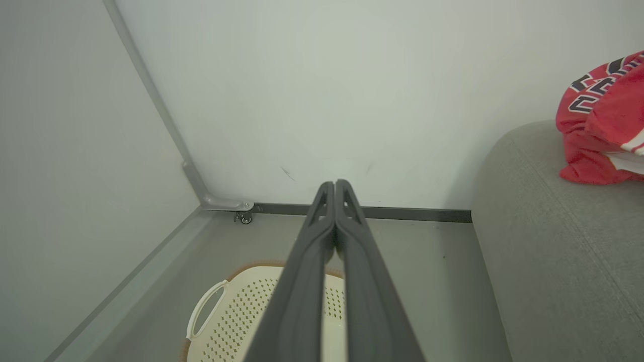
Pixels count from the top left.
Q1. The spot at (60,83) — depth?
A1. 19.6 inches.

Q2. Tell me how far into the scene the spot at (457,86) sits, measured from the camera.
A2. 19.9 inches.

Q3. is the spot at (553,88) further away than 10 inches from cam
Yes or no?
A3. Yes.

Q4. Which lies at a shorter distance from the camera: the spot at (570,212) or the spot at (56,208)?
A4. The spot at (570,212).

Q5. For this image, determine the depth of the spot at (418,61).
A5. 19.7 inches.

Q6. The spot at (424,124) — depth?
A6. 22.4 inches.

